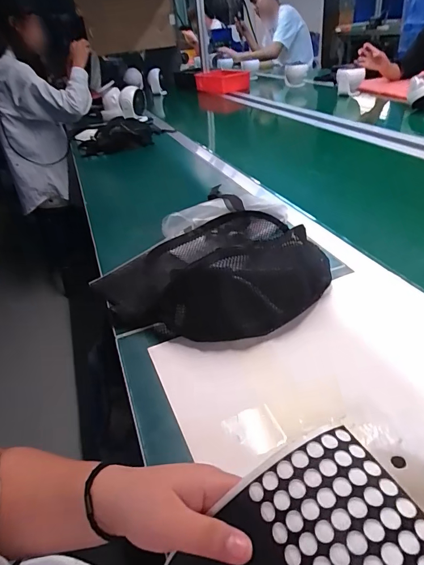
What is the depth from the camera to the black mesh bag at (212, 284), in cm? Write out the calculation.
Edges: (114, 320), (305, 232)
Real size parallel to the image plane ≈ 28.6 cm
Size in pixels = √((305 - 114)² + (320 - 232)²) = 210 px
Focal length ≈ 370 px
Distance from the camera = focal length × real size / size in pixels = 370 × 28.6 / 210 = 50.4 cm
